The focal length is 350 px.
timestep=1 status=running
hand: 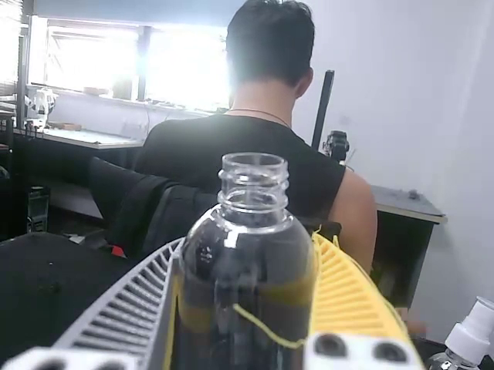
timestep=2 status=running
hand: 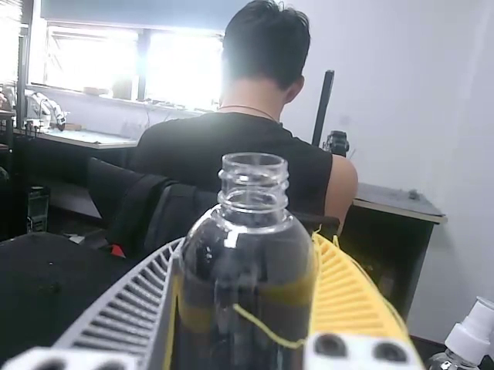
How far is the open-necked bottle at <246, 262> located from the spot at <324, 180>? approx. 1.8 ft
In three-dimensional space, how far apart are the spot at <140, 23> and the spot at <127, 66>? approx. 1.0 ft
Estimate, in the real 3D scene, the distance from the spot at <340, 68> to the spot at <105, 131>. approx. 5.6 ft
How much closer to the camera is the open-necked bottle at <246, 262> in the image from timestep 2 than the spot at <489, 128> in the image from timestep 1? 4.9 ft
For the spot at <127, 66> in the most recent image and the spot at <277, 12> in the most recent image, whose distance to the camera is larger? the spot at <127, 66> in the most recent image
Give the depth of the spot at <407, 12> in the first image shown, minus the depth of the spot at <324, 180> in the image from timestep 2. 4.2 ft
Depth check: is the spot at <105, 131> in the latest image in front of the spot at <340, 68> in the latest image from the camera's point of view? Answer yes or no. no
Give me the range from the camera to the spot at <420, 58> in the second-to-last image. approx. 6.4 ft
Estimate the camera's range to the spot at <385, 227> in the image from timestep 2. approx. 6.0 ft
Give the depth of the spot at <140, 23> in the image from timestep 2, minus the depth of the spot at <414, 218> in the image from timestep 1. 2.1 ft
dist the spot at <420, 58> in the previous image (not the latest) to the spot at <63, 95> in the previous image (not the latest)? approx. 8.1 ft
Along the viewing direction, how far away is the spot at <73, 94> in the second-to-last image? approx. 8.8 ft
